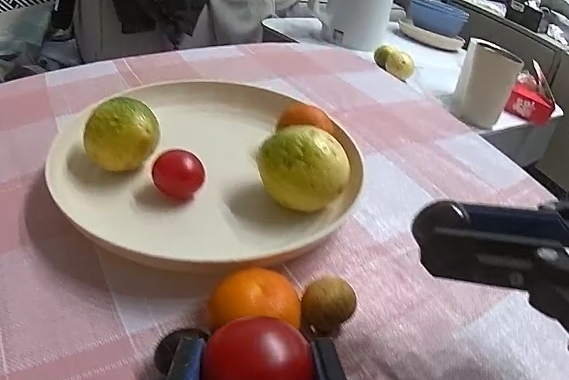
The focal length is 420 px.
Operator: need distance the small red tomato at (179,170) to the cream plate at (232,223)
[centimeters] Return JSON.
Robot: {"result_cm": 4.4}
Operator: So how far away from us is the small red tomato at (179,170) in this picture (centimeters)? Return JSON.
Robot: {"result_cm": 24.4}
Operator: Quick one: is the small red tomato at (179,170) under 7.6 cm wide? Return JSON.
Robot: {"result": true}
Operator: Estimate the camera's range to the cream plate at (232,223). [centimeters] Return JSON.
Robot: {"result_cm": 24.5}
